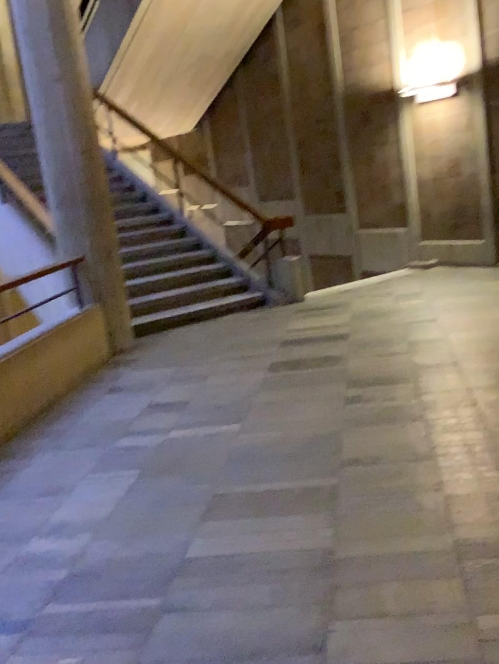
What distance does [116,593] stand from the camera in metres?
2.94

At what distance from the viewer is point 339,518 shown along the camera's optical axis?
10.8ft

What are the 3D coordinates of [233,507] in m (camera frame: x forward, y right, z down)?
(3.53, -0.07, 0.76)

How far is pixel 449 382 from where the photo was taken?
15.7ft

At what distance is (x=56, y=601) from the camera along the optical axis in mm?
2952

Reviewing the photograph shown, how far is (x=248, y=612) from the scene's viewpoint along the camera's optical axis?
8.81ft

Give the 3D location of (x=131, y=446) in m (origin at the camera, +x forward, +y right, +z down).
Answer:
(4.48, -0.65, 0.63)

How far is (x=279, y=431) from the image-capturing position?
14.3 feet

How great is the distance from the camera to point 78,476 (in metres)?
4.17

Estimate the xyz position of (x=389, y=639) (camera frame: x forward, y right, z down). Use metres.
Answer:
(2.42, 0.42, 0.92)

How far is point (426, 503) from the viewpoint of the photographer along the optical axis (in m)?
3.29

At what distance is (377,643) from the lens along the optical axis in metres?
2.41
